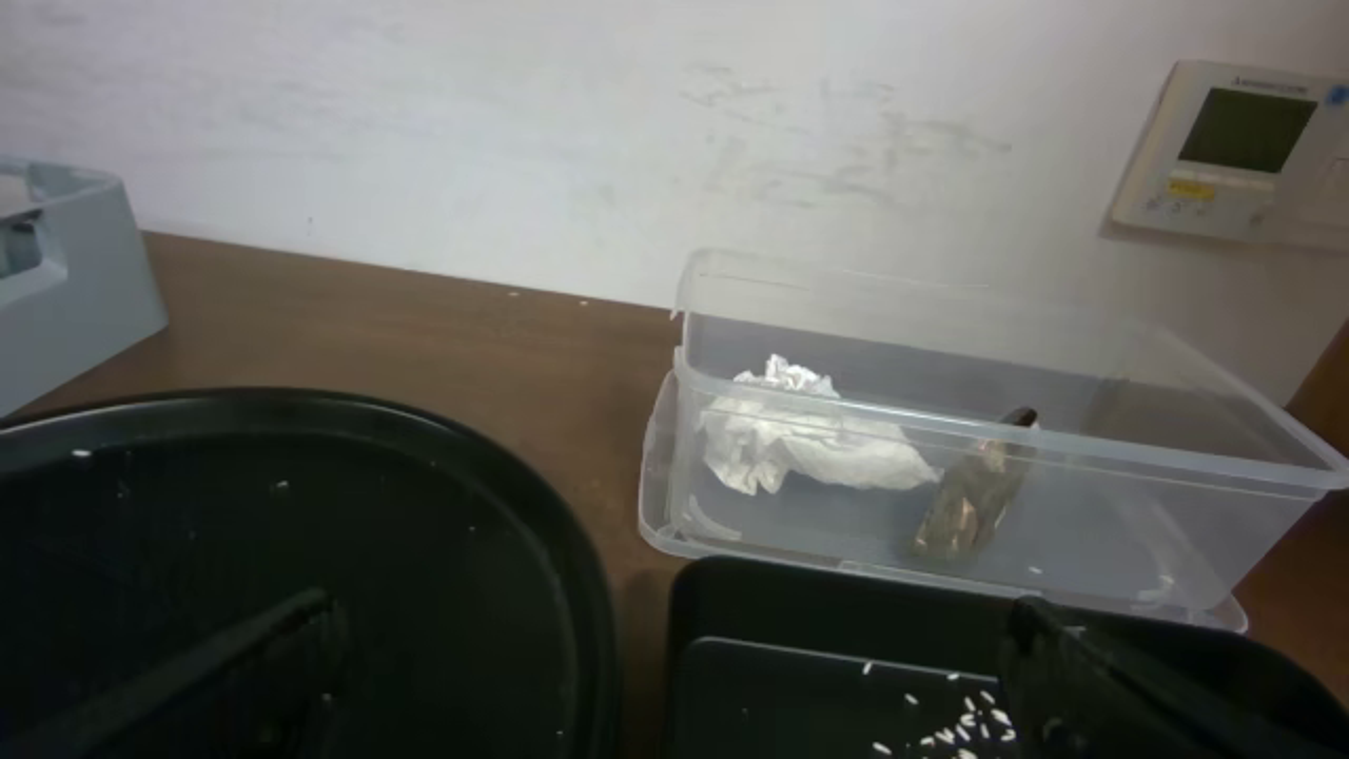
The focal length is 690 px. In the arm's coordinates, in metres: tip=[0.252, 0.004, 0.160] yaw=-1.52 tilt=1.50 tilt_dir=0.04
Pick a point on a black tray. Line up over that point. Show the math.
Black tray: pixel (207, 502)
Going straight down, the gripper lands: below the image
Offset right in the image ~ -0.211 m
Offset up in the image ~ 0.200 m
Image right, in the arm's axes = (cos(yaw), sin(yaw)) = (cos(-1.52), sin(-1.52)) = (0.051, -0.999)
Image up, in the arm's axes = (-sin(yaw), cos(yaw)) = (0.999, 0.051)
Move = offset right * image right + offset up * image up = -0.211 * (0.051, -0.999) + 0.200 * (0.999, 0.051) = (0.189, 0.221) m
Target = tip + move = (0.252, 0.004) + (0.189, 0.221) = (0.441, 0.225) m
Distance to move = sqrt(0.189**2 + 0.221**2) = 0.291 m
Lined up already (within 0.02 m)? 0.291 >= 0.02, so no
